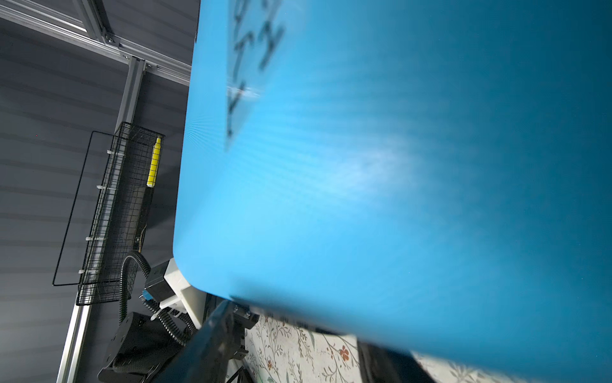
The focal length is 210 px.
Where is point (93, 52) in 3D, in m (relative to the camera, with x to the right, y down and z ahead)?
(-0.556, -0.348, 0.587)

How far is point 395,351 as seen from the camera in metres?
0.063

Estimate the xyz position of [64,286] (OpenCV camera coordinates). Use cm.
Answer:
(-56.9, 23.0, 52.6)

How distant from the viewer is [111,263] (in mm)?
565

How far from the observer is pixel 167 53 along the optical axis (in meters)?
0.635

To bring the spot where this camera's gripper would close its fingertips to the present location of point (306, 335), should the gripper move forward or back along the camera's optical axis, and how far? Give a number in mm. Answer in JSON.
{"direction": "forward", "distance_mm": 244}

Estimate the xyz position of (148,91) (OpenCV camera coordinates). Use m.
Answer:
(-0.444, -0.272, 0.648)

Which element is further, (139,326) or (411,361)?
(139,326)

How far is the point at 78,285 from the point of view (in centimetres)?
51.2

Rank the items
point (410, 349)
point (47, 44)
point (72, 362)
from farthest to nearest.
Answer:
point (47, 44)
point (72, 362)
point (410, 349)

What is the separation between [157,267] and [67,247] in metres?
0.490

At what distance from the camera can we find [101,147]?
0.580 m

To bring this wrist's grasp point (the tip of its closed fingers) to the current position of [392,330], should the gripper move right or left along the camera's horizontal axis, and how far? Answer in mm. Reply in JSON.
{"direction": "right", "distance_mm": 25}

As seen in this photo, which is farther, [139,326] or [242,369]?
[242,369]

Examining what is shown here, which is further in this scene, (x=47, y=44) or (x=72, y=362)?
(x=47, y=44)

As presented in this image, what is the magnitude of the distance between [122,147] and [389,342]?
0.742 meters

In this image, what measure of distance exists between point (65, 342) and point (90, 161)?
1.372 feet

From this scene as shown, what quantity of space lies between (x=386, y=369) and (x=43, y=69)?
2.874 ft

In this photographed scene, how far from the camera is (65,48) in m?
0.560

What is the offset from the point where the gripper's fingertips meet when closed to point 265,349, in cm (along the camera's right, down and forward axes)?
(-6.0, 27.0, 35.5)

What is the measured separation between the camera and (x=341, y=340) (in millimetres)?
274

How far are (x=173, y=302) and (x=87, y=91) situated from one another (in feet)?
2.119

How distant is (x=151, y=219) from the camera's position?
62.6cm

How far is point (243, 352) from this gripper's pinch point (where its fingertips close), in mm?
562

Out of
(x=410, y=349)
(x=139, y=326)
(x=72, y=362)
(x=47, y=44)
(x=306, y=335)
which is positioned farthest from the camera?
(x=47, y=44)

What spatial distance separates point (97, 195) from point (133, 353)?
484 mm

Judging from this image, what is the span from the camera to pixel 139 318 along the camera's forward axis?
0.898 feet
